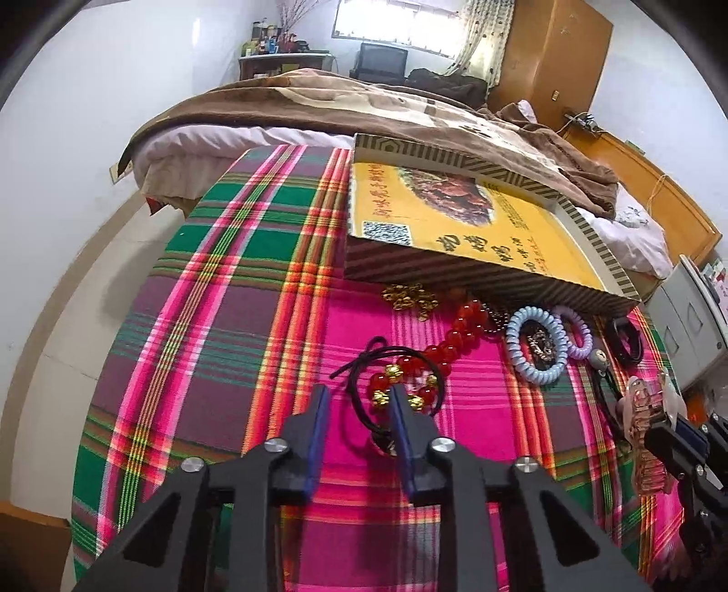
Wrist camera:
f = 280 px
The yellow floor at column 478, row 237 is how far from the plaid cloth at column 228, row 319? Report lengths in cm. 21.8 centimetres
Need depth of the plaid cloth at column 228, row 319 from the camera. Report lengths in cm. 15.0 centimetres
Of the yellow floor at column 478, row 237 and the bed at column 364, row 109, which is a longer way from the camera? the bed
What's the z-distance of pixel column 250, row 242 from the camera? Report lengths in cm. 19.1 centimetres
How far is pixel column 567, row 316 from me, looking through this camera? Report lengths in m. 0.193 metres
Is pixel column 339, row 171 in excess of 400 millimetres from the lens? no
